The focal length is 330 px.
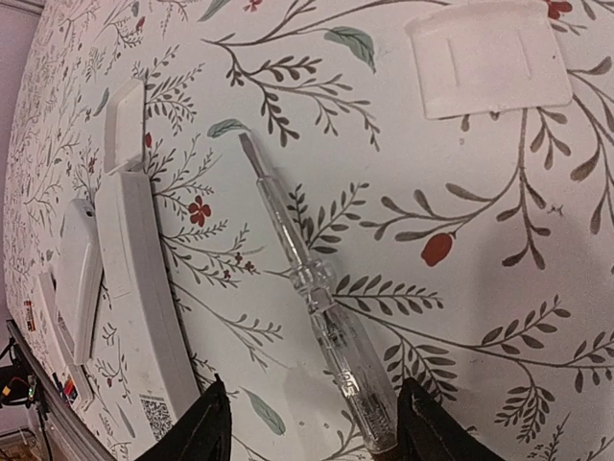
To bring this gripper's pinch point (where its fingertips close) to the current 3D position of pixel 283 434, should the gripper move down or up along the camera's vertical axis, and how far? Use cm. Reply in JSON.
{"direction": "down", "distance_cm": 3.6}

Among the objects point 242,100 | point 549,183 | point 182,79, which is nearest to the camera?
point 549,183

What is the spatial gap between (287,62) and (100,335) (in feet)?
0.739

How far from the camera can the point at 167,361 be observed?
13.4 cm

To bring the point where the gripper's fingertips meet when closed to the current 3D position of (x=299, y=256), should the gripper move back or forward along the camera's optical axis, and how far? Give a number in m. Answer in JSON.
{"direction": "forward", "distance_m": 0.023}

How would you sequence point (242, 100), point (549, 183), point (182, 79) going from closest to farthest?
point (549, 183) → point (242, 100) → point (182, 79)

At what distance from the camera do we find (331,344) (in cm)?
11.0

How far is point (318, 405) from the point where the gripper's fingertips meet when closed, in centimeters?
2.5

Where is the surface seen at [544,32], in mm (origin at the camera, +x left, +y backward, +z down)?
(-75, -72, -62)

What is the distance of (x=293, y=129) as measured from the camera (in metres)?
0.117

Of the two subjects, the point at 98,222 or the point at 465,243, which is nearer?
the point at 465,243

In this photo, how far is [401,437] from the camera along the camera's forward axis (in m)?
0.085

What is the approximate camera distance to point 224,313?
135mm

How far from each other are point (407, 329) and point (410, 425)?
31 mm

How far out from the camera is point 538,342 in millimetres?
76

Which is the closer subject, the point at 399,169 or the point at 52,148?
the point at 399,169

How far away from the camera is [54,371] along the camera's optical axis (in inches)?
11.54

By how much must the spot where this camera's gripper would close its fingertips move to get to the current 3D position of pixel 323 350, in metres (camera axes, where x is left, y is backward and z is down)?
(-0.004, -0.019, -0.009)

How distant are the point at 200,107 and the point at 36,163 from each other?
0.328 metres

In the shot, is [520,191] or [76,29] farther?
[76,29]

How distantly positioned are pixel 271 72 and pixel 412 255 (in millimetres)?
89

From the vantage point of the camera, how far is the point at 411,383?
85 mm

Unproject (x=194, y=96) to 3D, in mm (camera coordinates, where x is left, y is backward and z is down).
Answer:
(56, -146, -65)

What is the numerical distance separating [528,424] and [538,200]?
0.071 m

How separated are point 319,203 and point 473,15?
85mm

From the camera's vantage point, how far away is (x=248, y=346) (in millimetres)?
129

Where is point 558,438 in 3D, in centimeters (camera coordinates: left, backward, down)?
(-8.2, -6.9, 6.8)
